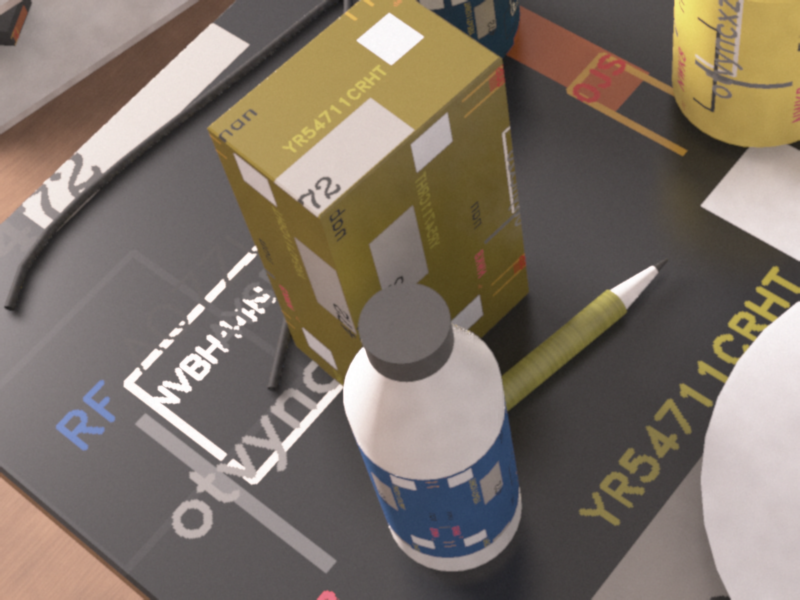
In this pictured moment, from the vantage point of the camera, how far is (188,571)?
0.60 m

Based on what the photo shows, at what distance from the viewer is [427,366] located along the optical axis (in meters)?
0.47

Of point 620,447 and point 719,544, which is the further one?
point 620,447

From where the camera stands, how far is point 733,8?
59.2 cm

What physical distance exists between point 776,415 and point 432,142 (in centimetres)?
19.2

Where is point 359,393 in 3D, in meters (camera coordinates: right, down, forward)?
(-0.014, 0.032, 0.497)

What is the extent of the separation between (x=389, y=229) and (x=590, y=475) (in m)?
0.15

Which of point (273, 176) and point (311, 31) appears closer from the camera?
point (273, 176)

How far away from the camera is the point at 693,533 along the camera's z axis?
22.87 inches

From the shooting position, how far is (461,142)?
1.724 ft

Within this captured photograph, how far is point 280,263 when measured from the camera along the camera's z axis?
0.57 metres

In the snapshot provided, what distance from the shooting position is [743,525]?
565 millimetres

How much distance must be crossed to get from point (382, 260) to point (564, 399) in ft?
0.42

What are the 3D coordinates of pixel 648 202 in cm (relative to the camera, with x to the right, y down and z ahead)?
(11.4, -4.5, 66.4)

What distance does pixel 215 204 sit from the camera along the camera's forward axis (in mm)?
697

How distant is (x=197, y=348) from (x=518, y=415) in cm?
15.0

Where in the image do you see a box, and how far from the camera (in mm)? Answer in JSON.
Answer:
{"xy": [379, 176], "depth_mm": 498}

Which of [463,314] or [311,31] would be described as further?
[311,31]
